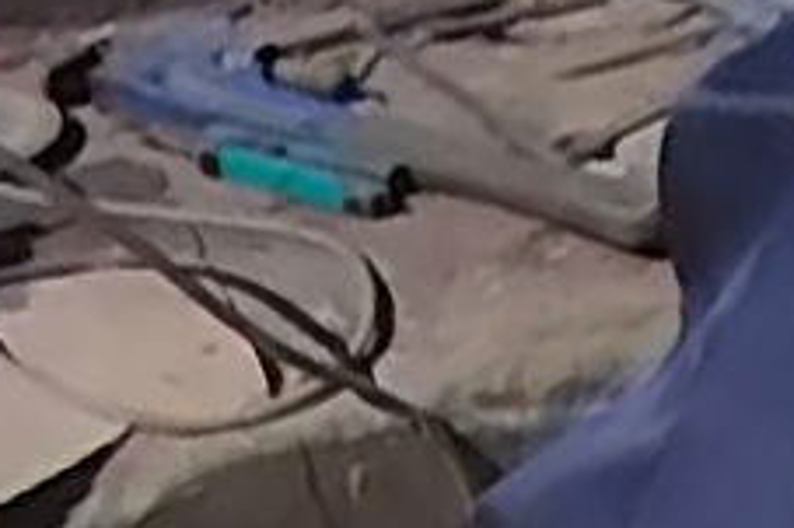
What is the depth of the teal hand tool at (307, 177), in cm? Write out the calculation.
Edges: (201, 164), (413, 193)
Physical size parallel to the image plane ≈ 10.4 cm
Apparent size = √((413 − 201)² + (193 − 164)²) = 214 px
Focal length ≈ 2100 px
Depth = focal length × physical size / apparent size = 2100 × 10.4 / 214 = 102.1 cm
